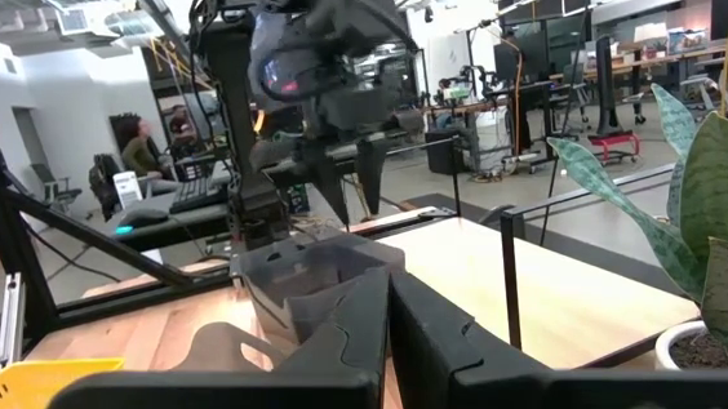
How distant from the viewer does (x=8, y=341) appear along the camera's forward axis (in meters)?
0.561

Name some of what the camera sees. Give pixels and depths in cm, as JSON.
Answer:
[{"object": "shelf board", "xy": [560, 298], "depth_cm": 42.8}]

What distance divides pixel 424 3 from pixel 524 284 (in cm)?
465.3

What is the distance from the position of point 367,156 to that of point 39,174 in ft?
15.943

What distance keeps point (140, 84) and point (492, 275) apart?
4.636 m

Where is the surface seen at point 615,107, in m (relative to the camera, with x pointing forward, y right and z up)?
(3.584, 2.116, 0.816)

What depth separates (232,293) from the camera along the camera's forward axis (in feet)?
2.226

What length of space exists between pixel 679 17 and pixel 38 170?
20.546ft

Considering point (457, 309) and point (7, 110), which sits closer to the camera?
point (457, 309)

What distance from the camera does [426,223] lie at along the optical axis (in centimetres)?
77.4

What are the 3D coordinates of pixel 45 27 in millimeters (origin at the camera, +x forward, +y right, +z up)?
(3663, -2854, 1586)

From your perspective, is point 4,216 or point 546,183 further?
point 546,183

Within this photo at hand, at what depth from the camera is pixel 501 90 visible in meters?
3.579

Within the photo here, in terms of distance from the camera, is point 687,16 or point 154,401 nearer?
point 154,401

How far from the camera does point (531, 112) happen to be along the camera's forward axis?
3.707 m

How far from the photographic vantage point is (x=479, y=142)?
3655 mm

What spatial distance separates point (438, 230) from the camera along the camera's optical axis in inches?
28.36

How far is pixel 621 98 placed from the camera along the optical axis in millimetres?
3795
